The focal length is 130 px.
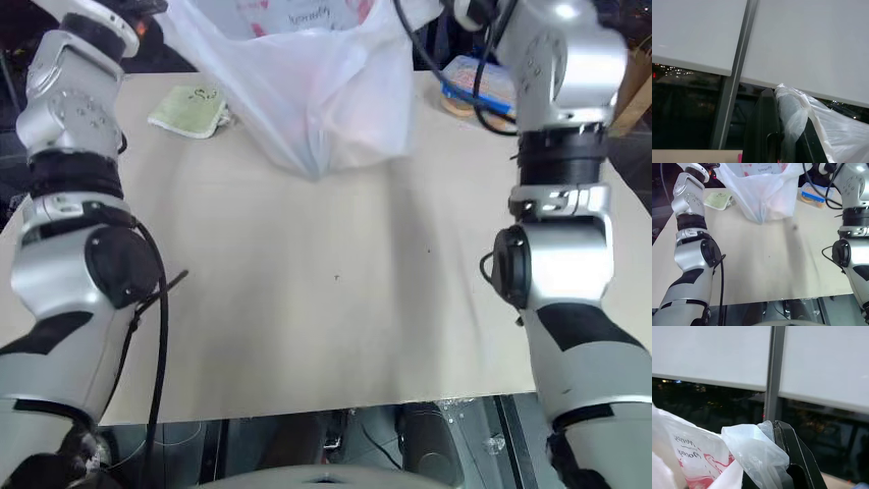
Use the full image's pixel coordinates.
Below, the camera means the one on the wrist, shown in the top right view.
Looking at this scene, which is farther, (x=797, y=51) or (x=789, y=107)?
(x=797, y=51)

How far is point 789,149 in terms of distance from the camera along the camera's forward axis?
61 millimetres

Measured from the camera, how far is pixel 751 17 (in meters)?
0.632

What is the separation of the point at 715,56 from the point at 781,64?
34.5 centimetres

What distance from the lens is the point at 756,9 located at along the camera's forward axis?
641mm

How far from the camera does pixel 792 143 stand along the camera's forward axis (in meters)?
0.060

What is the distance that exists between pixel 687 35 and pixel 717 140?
538mm

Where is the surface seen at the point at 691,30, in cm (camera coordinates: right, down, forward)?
(-29.3, -21.8, 56.4)

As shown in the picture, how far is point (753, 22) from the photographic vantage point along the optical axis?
0.654 m

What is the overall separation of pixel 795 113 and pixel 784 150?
18mm

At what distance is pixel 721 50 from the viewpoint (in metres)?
0.612

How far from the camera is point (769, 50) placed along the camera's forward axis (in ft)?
2.292

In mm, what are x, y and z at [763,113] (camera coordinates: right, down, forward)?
(2, 15, 64)

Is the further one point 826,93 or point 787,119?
point 826,93

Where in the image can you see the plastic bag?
(828, 128)

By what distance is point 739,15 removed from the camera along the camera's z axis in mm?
612

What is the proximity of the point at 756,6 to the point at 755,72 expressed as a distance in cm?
32.0
